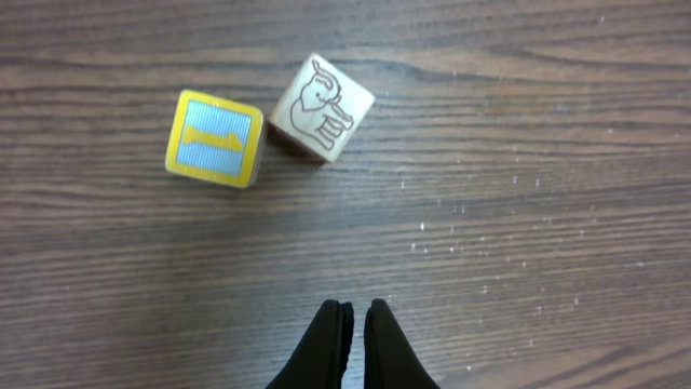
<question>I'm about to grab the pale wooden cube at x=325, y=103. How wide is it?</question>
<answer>29 mm</answer>
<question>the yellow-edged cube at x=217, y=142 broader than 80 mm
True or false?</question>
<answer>False</answer>
